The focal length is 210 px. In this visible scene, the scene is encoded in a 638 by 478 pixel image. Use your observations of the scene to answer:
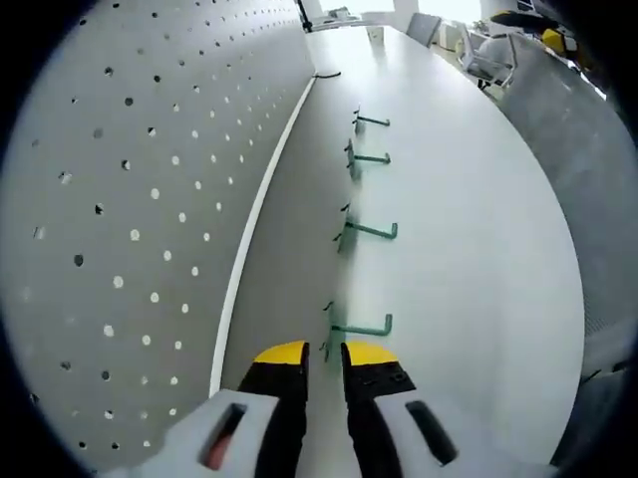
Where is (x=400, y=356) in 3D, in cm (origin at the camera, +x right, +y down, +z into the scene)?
(5.1, 7.3, 11.7)

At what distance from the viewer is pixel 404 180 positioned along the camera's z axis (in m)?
0.177

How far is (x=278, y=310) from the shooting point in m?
0.149

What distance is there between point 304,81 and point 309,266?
34.0cm

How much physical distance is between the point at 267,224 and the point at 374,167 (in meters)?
0.115

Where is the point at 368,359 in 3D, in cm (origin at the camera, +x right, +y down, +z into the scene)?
(2.1, 5.3, 8.4)

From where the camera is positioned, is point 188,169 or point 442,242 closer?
point 188,169

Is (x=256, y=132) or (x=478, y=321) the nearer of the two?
(x=478, y=321)

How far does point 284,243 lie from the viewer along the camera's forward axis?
0.569ft

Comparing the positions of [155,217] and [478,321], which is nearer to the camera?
[155,217]

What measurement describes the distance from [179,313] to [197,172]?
92 mm

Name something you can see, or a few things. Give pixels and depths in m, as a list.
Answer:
- tabletop (469,248): 0.137 m
- white perforated mounting plate (150,199): 0.083 m

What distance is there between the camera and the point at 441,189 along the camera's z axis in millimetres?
165

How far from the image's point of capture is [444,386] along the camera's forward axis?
99mm

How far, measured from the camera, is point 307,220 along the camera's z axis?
0.179 metres

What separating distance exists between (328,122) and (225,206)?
179 millimetres

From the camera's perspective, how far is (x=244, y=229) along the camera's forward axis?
7.04 inches

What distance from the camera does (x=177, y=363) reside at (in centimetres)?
9.5
